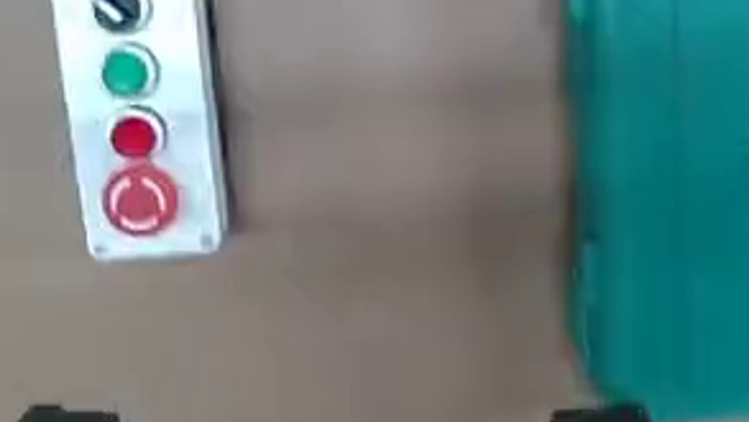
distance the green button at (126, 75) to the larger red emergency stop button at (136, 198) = 63 mm
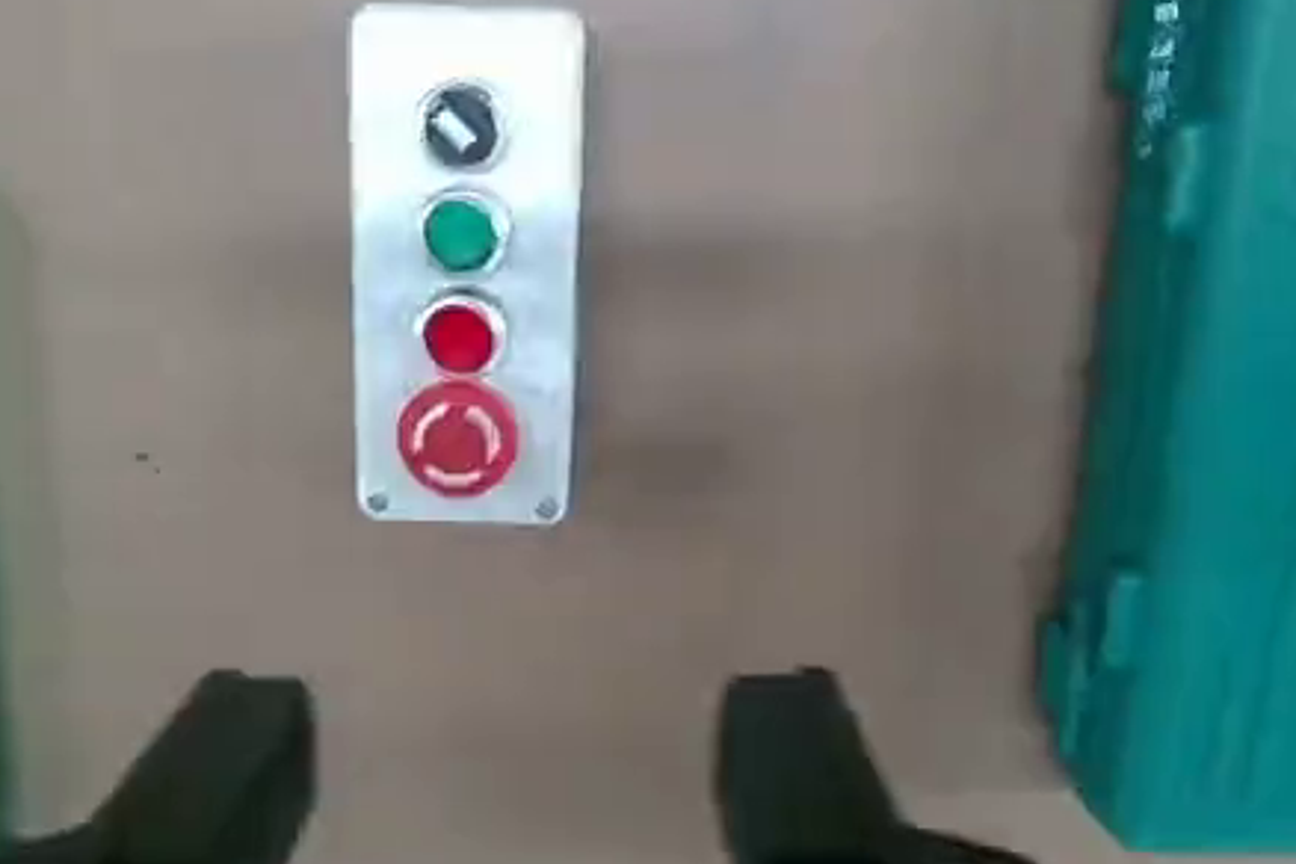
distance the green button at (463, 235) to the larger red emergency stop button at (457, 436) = 64 mm
